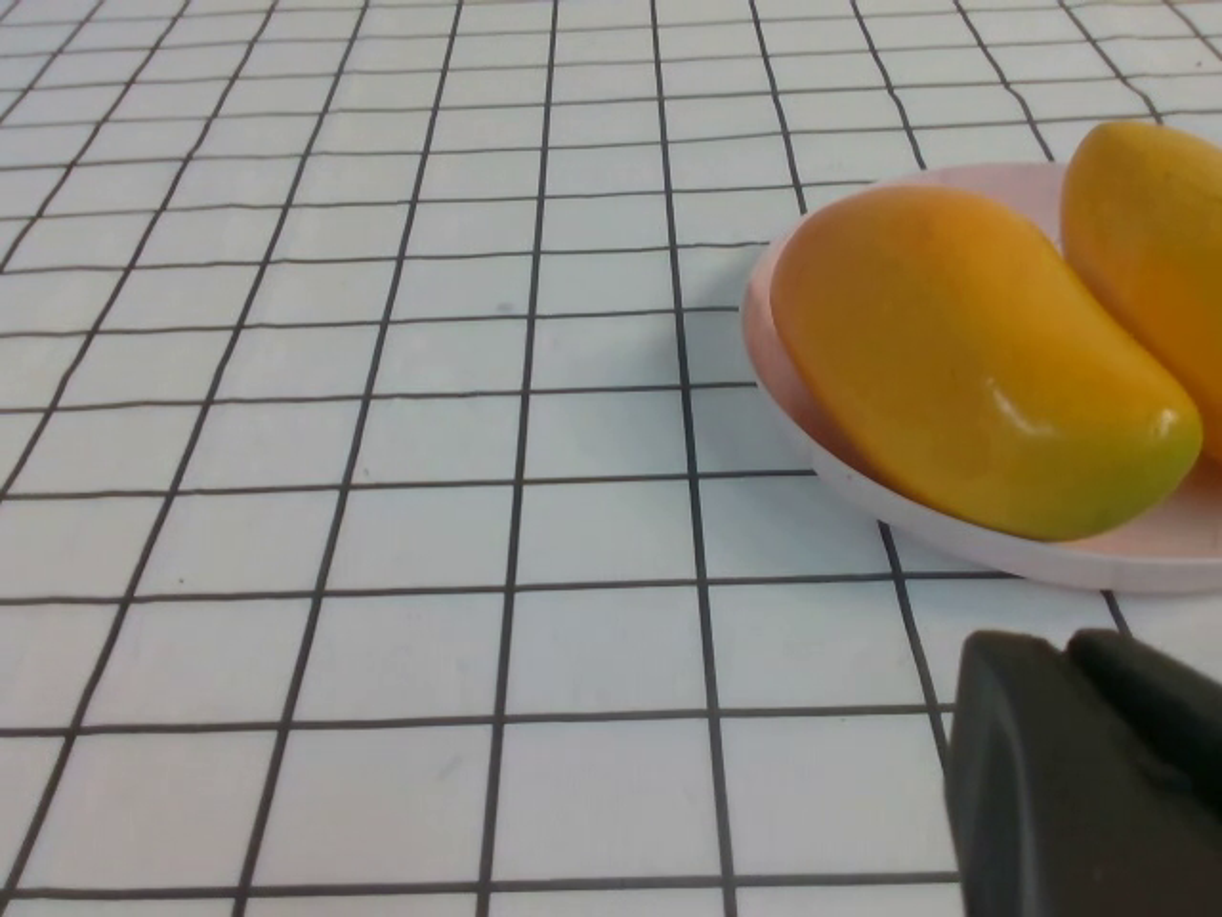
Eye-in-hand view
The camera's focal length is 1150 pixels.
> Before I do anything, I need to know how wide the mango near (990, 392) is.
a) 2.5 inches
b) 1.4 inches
a)
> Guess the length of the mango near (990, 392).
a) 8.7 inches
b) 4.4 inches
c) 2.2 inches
b)
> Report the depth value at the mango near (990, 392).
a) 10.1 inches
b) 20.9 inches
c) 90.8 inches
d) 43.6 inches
a)
